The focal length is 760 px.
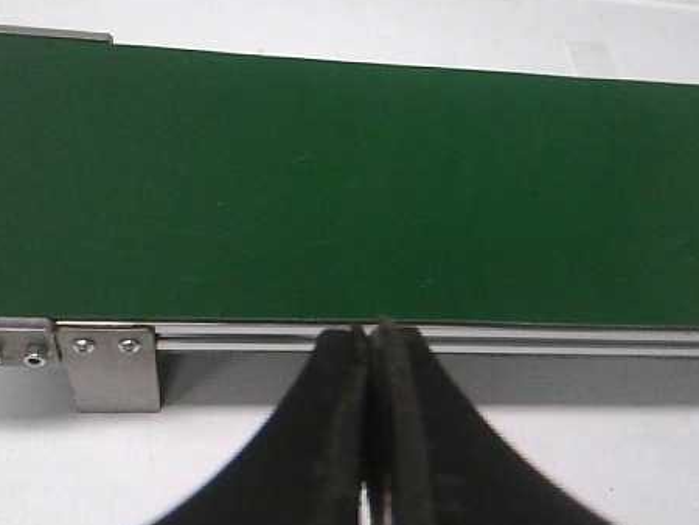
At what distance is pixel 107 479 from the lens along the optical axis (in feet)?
1.038

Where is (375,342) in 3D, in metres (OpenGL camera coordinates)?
(0.004, -0.012, -0.115)

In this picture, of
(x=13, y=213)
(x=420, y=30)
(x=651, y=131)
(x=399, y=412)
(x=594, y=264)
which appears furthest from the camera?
(x=420, y=30)

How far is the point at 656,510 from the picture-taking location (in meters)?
0.340

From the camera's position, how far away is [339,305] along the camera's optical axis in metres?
0.294

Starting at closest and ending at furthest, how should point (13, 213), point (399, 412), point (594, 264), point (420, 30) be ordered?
point (399, 412) → point (13, 213) → point (594, 264) → point (420, 30)

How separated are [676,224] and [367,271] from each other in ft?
0.483

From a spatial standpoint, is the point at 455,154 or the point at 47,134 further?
the point at 455,154

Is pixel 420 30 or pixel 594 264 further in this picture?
pixel 420 30

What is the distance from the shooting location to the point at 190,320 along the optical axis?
283 millimetres

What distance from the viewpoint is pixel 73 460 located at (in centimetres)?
31.8

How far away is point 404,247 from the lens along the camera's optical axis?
12.39 inches

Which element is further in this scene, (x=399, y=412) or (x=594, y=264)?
(x=594, y=264)

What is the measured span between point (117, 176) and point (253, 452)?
25.7 cm

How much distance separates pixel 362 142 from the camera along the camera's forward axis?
1.136ft

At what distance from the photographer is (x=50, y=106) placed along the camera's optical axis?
333 mm

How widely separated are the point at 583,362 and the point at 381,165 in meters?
0.142

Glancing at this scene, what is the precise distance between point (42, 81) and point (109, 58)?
3.2 centimetres

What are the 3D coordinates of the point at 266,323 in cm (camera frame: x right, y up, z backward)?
(-3.1, -2.3, -28.7)

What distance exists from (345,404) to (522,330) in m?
0.221

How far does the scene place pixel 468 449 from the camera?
0.266 ft

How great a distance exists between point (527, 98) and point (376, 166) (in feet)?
0.316

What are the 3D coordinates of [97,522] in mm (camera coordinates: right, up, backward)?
(-97, -100, -307)
